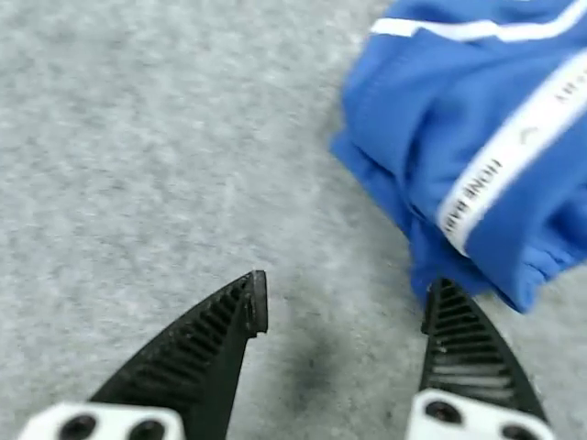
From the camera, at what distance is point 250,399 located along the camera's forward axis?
0.161m

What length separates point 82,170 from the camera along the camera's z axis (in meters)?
0.148

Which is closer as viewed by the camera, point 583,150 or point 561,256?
point 583,150

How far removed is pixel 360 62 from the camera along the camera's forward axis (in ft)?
0.479

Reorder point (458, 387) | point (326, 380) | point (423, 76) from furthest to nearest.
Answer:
point (326, 380) → point (423, 76) → point (458, 387)

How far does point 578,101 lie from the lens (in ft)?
0.335

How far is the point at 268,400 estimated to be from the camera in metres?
0.161

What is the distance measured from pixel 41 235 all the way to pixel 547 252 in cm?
17.1

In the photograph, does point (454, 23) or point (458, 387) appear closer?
point (458, 387)

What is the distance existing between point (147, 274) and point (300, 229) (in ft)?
0.193

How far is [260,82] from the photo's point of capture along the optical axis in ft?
0.507

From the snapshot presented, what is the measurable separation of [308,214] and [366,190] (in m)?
0.024

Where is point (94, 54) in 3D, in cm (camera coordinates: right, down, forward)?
(-6.6, -5.6, 14.7)

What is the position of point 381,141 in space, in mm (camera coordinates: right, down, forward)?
(31, -23, 133)

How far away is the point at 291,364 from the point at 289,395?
0.012m

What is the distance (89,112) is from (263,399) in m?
0.124

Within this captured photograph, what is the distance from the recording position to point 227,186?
6.10 inches

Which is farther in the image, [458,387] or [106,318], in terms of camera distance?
[106,318]

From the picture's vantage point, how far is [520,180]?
111mm

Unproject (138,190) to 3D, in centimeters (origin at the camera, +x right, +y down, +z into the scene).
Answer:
(-5.2, -0.9, 15.1)

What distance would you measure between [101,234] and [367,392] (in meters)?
0.118

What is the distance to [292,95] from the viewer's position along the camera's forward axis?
156mm

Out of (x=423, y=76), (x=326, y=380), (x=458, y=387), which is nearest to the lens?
(x=458, y=387)
